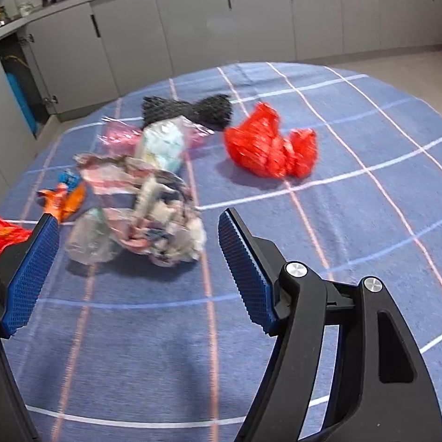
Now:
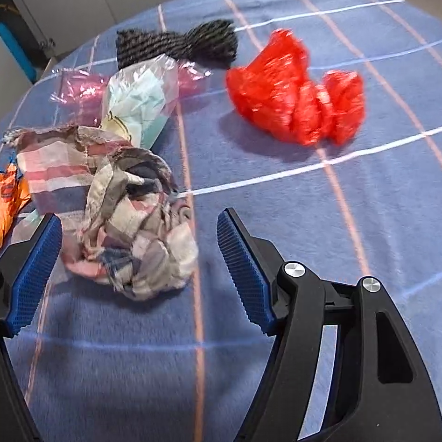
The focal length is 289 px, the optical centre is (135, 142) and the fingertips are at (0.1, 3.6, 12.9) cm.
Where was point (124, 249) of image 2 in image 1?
[160, 229]
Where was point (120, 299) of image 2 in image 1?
[150, 272]
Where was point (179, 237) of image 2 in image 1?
[195, 225]
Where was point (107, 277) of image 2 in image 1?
[148, 248]
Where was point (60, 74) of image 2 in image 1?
[105, 122]
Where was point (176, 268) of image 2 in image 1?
[194, 244]
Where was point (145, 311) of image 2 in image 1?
[169, 280]
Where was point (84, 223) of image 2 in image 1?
[135, 213]
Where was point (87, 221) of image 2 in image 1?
[137, 211]
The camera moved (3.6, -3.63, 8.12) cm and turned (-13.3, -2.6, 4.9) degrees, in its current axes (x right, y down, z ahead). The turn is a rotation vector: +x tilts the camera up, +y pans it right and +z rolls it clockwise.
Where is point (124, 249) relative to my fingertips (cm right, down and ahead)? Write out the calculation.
In image 1: (160, 229)
Lens distortion: small
Without the rotation = (160, 229) rotated by (13.3, 2.6, -4.9) degrees = (176, 157)
Shift in y = 157 - 249 = -92 px
Pixels from centre = 157 - 142 = 15 px
Depth = (focal length * move down - pixels from centre * move ahead) / shift = (289 * (-3.63) - 15 * 8.12) / (-92) = (-1049.07 - 121.8) / (-92) = -1170.87 / (-92) = 12.7 cm
Right of the camera: about -0.5 cm
Down from the camera: about 4.9 cm
From the fingertips = (right, down, depth) - fingertips = (-0.5, 4.9, 12.7) - (0.1, 3.6, 12.9) = (-0.6, 1.3, -0.2) cm
Between the fingers? maybe
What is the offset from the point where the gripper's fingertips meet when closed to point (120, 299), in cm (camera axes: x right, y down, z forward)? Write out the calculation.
In image 1: (150, 272)
Lens distortion: large, but it mostly cancels out here
Without the rotation = (150, 272) rotated by (13.3, 2.6, -4.9) degrees = (169, 196)
Shift in y = 196 - 299 = -103 px
Pixels from centre = 196 - 142 = 54 px
Depth = (focal length * move down - pixels from centre * move ahead) / shift = (289 * (-3.63) - 54 * 8.12) / (-103) = (-1049.07 - 438.48) / (-103) = -1487.55 / (-103) = 14.4 cm
Right of the camera: about -0.9 cm
Down from the camera: about 8.8 cm
From the fingertips = (right, down, depth) - fingertips = (-0.9, 8.8, 14.4) - (0.1, 3.6, 12.9) = (-1.0, 5.2, 1.5) cm
Between the fingers? no
